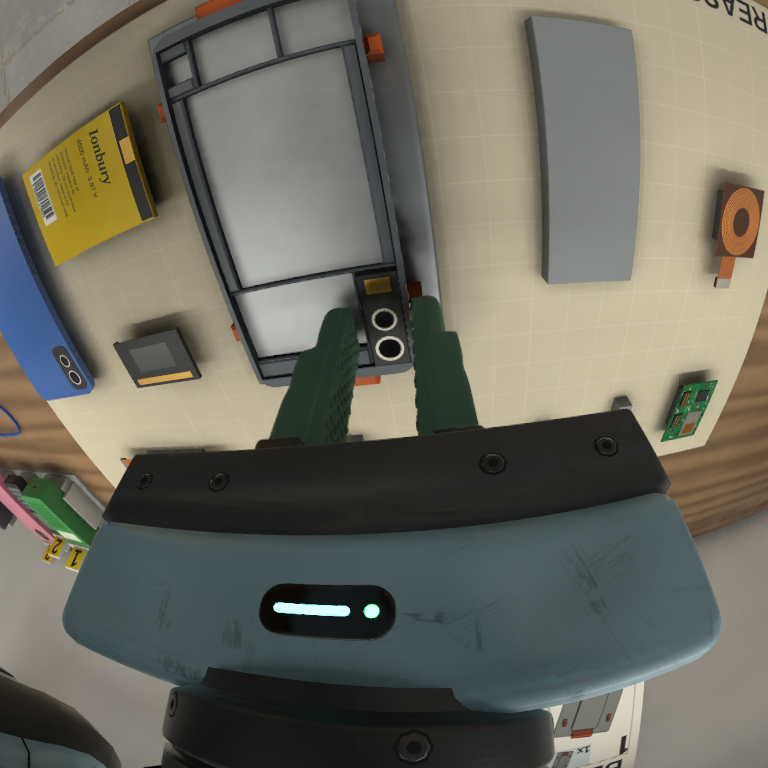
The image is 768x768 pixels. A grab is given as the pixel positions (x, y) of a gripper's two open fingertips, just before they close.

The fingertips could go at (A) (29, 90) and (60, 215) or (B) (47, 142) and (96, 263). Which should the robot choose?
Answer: B

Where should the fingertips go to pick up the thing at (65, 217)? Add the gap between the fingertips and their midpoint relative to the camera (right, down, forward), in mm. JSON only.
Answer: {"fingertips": [[73, 119], [117, 255]], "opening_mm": 82, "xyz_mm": [-149, -100, 132]}

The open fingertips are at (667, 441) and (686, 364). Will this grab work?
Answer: Yes

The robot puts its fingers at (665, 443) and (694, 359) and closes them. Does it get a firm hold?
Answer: Yes

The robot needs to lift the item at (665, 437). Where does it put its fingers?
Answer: [[661, 378], [705, 420]]

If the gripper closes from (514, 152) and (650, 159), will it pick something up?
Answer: Yes

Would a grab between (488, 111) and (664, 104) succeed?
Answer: Yes

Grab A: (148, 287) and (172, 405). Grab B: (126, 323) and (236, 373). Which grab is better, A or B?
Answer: A

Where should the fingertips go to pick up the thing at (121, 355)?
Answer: [[141, 311], [181, 387]]

